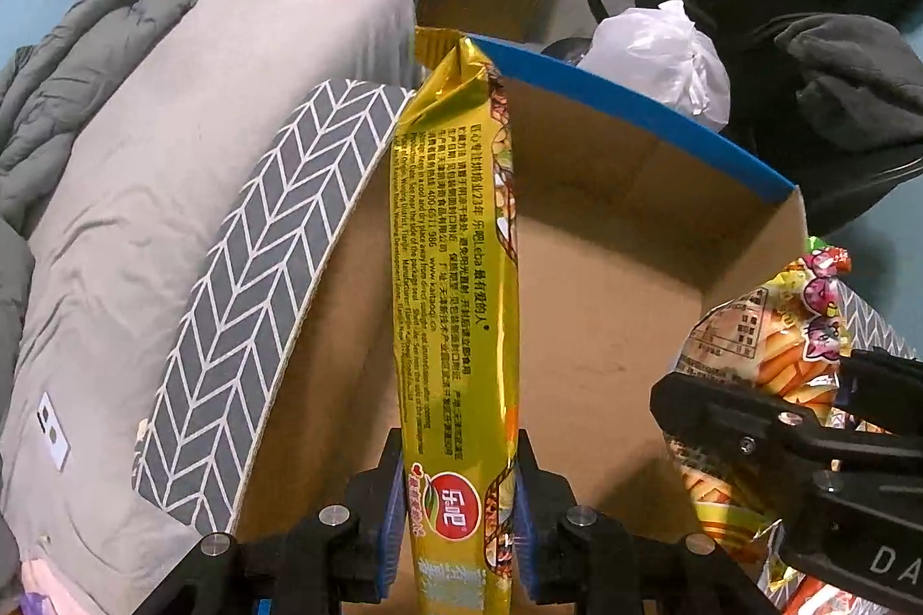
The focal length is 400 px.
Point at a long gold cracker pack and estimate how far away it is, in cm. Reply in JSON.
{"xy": [454, 261], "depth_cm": 8.4}
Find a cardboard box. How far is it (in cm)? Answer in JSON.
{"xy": [646, 222], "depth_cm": 27.1}
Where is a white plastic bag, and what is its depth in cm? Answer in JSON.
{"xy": [653, 52], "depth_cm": 40.4}
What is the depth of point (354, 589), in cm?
6.5
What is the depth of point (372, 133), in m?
0.285
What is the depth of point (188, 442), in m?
0.227
